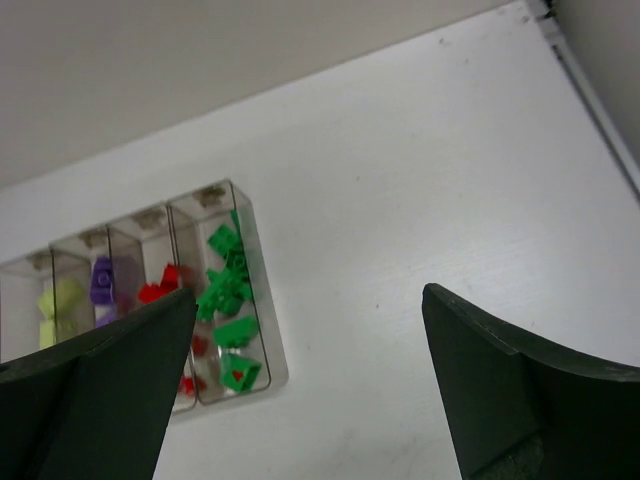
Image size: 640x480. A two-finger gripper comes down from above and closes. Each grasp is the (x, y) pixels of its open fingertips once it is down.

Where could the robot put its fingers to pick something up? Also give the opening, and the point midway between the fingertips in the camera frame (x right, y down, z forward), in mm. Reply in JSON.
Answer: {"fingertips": [[217, 271], [265, 241]], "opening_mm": 68, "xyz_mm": [-97, 16, 472]}

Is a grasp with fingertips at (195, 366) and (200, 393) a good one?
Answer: No

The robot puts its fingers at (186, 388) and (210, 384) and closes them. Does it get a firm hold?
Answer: Yes

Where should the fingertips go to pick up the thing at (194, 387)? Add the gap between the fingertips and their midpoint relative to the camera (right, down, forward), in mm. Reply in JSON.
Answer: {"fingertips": [[185, 389], [211, 382]], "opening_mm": 32, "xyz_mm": [-139, 161, 442]}

